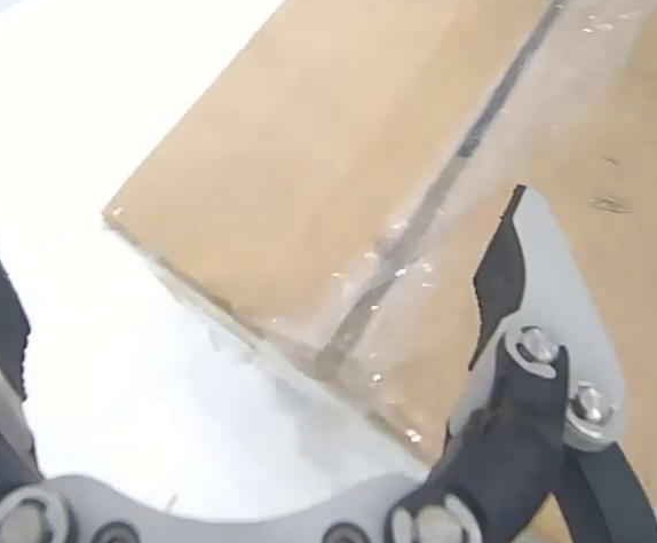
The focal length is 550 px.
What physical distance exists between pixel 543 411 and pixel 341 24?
238 mm

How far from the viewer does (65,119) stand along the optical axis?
1.391 ft

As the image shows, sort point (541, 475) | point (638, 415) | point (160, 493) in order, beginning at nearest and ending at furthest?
point (541, 475), point (638, 415), point (160, 493)

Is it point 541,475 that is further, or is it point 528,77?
point 528,77

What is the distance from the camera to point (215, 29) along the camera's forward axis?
45.6cm

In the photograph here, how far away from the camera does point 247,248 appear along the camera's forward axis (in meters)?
0.237

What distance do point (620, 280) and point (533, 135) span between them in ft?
0.231

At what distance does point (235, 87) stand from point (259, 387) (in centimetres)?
20.8

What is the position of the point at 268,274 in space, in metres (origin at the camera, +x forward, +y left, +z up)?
(0.234, 0.025, -0.001)

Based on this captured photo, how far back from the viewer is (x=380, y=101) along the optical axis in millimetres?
261

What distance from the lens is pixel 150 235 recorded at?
9.28 inches

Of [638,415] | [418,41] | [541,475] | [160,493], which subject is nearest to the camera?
[541,475]

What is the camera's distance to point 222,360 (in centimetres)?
38.6

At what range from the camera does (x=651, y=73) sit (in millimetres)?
271

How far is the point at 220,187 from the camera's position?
0.803ft

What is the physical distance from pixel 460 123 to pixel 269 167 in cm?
9.1

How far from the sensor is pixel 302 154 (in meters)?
0.252

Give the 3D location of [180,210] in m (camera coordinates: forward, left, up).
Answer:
(0.240, 0.066, 0.027)

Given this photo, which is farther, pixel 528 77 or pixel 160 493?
pixel 160 493

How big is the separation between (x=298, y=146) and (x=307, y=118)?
0.016m

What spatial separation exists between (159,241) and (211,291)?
3.3 cm

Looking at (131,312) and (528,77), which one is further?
(131,312)

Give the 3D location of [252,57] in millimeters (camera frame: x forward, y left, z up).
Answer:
(266, 37, 108)
